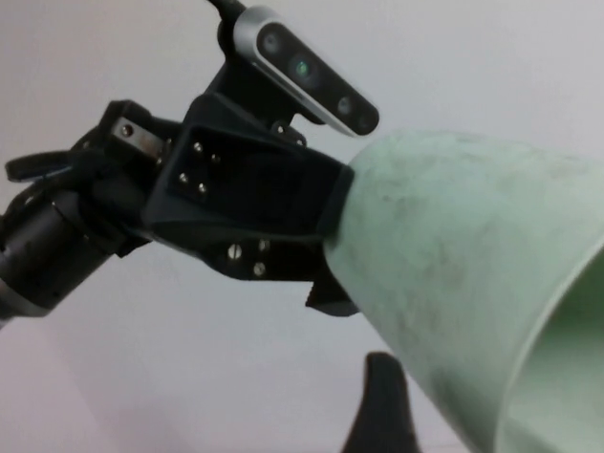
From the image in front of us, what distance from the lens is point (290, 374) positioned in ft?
2.53

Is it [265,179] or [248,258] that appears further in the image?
[248,258]

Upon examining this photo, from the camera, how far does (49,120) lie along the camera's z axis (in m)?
0.68

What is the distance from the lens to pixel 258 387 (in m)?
0.78

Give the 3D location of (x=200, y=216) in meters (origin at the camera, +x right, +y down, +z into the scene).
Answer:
(-0.034, -0.003, 0.195)

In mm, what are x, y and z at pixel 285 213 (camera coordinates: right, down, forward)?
(-5, -4, 178)

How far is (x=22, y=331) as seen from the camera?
29.80 inches

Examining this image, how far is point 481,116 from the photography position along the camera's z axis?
0.66 meters

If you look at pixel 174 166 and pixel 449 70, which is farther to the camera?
pixel 449 70

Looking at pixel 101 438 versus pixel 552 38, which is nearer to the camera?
pixel 552 38

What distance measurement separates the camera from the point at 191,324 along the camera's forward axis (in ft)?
2.46

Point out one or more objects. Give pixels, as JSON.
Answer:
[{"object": "cup", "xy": [455, 283]}]

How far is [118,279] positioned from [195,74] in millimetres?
273

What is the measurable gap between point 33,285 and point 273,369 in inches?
18.84

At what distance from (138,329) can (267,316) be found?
0.17 metres

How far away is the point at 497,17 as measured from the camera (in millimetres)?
636

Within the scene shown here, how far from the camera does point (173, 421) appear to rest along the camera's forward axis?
786mm

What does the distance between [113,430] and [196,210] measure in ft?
2.28
